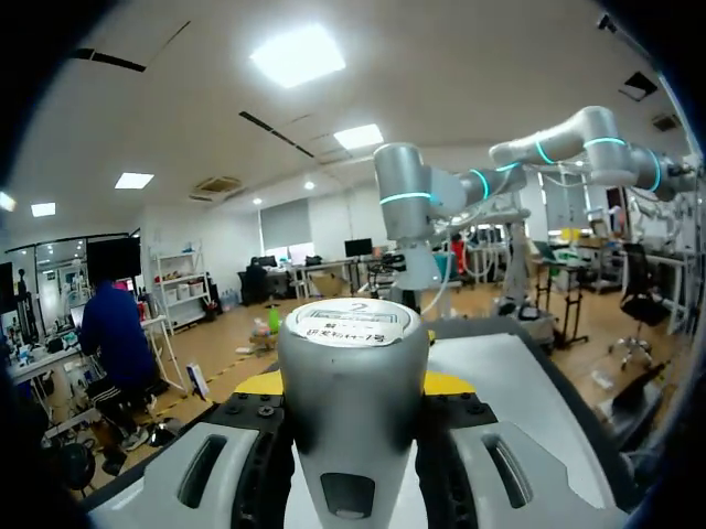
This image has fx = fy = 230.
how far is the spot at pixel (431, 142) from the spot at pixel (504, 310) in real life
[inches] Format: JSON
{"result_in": 112.1}
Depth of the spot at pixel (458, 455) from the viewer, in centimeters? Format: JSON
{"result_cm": 4.4}
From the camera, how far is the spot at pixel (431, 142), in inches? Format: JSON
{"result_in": 129.1}
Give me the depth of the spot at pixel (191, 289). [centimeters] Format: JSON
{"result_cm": 382.6}
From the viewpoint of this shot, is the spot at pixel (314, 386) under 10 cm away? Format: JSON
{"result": true}
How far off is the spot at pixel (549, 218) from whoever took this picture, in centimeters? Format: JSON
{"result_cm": 338.7}
